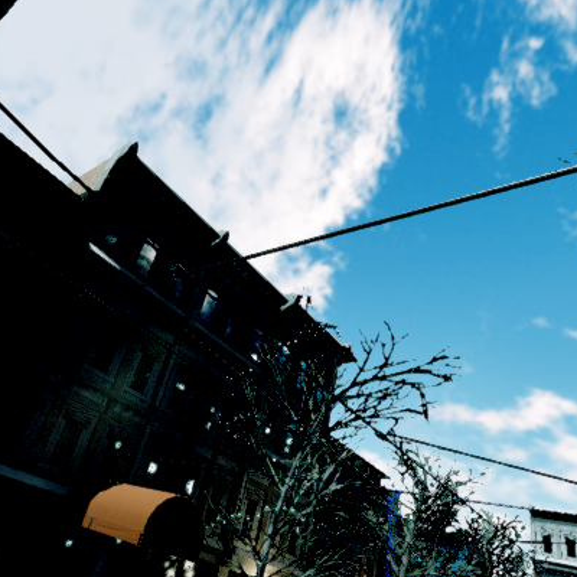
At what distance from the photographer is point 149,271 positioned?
16.0m

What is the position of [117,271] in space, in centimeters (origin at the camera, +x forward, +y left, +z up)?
(1447, 570, 49)

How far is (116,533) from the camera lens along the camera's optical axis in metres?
10.1

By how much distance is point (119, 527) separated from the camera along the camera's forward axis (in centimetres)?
1010

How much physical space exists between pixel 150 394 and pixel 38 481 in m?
4.58

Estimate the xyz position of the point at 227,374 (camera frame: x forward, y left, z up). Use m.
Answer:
(18.37, 2.63, -3.53)

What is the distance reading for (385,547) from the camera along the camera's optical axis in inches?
783

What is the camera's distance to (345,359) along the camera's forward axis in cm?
2520

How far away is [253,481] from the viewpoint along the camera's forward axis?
18.1 metres

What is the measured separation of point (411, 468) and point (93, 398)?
14576 mm

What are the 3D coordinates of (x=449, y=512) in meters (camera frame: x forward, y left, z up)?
(24.11, -7.64, -11.20)

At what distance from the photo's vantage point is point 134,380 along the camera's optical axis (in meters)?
14.8

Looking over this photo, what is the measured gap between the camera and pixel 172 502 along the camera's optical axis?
1044 centimetres

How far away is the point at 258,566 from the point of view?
13104 mm
